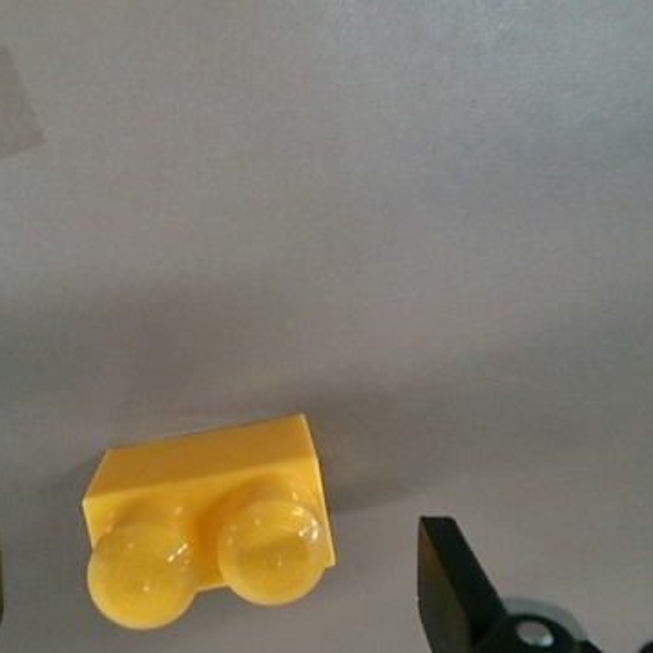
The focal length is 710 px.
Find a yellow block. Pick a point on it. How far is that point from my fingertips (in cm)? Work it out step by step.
Where the fingertips would meet: pixel (213, 534), depth ~ 16.4 cm
Yellow block: pixel (221, 506), depth ~ 18.2 cm
Forward = object depth - fingertip depth = 18.2 - 16.4 = 1.8 cm
Right of the fingertips ~ 0.1 cm
Down from the fingertips ~ -0.1 cm
Straight-line distance = sqrt(forward**2 + right**2 + down**2) = sqrt(1.8**2 + 0.1**2 + (-0.1)**2) = 1.8 cm
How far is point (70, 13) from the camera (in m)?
0.202
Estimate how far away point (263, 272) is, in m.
0.212
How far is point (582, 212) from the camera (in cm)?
21.4
